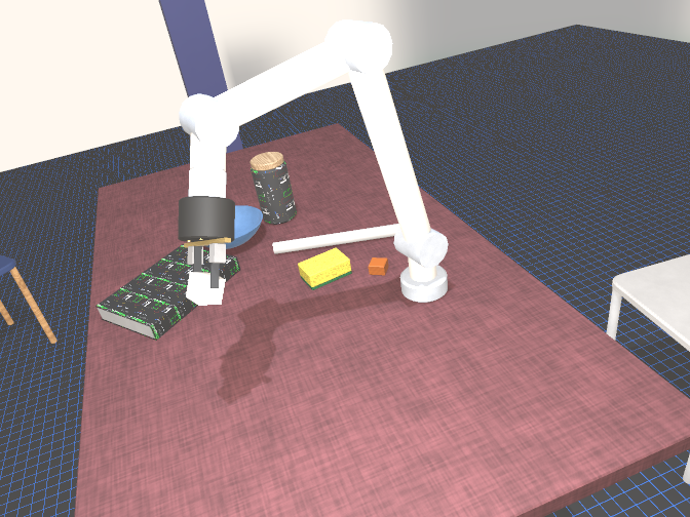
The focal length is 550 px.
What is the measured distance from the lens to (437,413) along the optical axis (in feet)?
2.487

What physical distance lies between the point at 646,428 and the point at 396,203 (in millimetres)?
456

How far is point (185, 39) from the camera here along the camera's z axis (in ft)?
6.690

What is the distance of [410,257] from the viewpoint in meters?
0.937

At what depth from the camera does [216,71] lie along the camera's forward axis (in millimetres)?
2129

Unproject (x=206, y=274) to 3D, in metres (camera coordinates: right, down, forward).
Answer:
(-0.190, 0.022, 0.751)

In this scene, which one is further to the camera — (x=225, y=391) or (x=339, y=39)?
(x=225, y=391)

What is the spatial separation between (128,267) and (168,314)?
29.2 centimetres

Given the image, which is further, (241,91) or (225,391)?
(225,391)

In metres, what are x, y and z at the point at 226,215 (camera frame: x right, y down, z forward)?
(-0.159, -0.057, 0.732)

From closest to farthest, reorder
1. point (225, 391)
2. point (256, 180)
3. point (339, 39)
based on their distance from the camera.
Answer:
point (339, 39) → point (225, 391) → point (256, 180)

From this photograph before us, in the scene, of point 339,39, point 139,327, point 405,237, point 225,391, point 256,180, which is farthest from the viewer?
point 256,180

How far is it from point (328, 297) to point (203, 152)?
392 mm

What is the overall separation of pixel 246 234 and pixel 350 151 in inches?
21.64

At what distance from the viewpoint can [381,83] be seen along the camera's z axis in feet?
2.449

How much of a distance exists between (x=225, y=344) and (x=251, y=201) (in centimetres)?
56.0

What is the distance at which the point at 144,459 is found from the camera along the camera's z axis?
2.510 ft

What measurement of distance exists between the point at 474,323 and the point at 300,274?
35.8cm

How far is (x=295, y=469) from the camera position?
71.5 centimetres

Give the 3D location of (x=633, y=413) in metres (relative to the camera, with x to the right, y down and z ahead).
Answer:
(0.371, 0.200, 0.713)

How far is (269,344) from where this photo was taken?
934mm

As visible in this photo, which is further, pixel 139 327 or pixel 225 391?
pixel 139 327

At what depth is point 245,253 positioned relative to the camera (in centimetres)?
120.2
